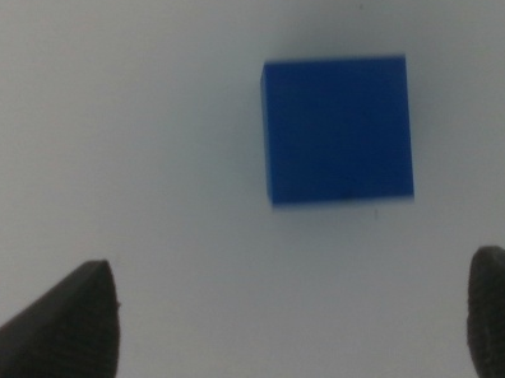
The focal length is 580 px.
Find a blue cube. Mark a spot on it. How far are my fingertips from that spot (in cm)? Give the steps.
Where the fingertips would meet: pixel (303, 290), depth ~ 11.9 cm
Blue cube: pixel (337, 129), depth ~ 20.1 cm
Ahead = object depth - fingertip depth = 20.1 - 11.9 = 8.2 cm
Right of the fingertips ~ 1.4 cm
Down from the fingertips ~ -3.7 cm
Straight-line distance = sqrt(ahead**2 + right**2 + down**2) = sqrt(8.2**2 + 1.4**2 + (-3.7)**2) = 9.1 cm
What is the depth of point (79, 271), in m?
0.110
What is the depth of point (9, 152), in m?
0.245
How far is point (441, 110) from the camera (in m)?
0.256
